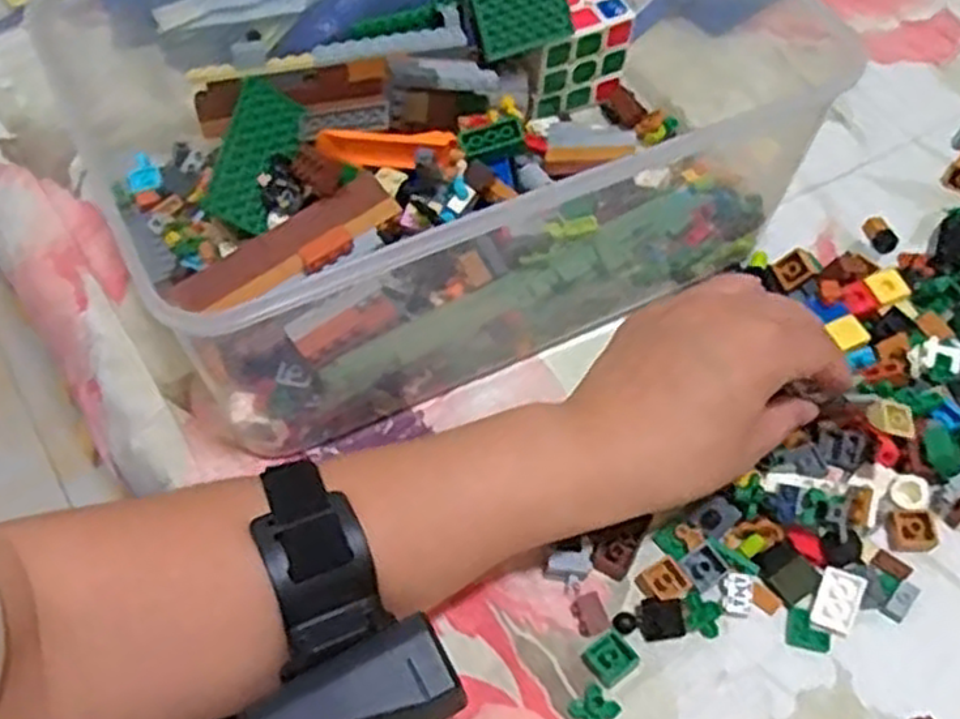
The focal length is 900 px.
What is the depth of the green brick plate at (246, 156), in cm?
46.1
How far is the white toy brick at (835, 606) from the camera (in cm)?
37.5
